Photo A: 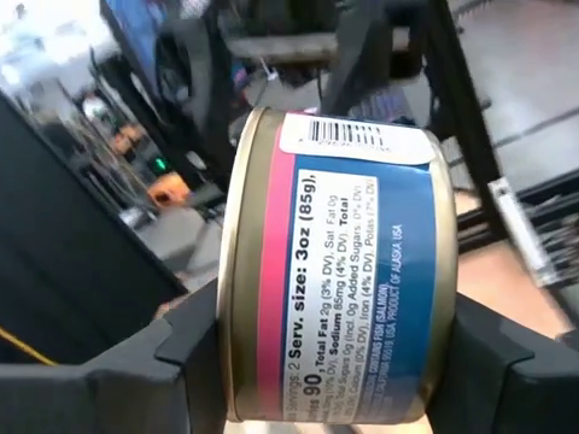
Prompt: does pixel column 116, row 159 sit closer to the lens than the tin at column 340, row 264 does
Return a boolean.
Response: false

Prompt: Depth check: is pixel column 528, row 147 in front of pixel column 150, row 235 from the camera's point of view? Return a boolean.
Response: true

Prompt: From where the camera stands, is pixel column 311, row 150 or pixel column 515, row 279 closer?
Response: pixel column 311, row 150

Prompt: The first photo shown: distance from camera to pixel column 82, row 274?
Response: 66.9 inches

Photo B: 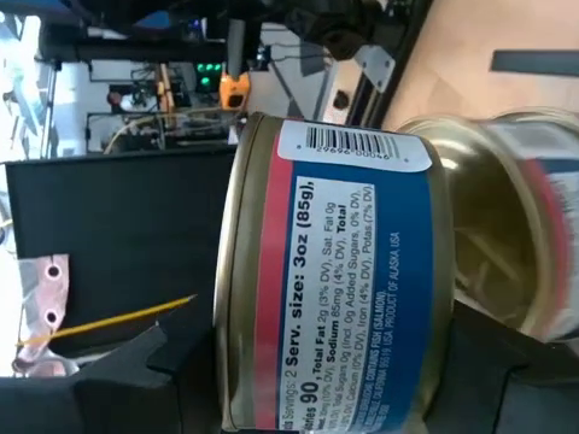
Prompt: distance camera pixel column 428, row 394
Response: 3.1 inches

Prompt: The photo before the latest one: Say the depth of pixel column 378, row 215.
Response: 3.0 inches

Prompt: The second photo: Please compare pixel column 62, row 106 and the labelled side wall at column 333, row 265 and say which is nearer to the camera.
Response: the labelled side wall at column 333, row 265

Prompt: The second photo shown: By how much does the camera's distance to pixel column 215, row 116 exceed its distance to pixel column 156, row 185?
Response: 76.3 inches

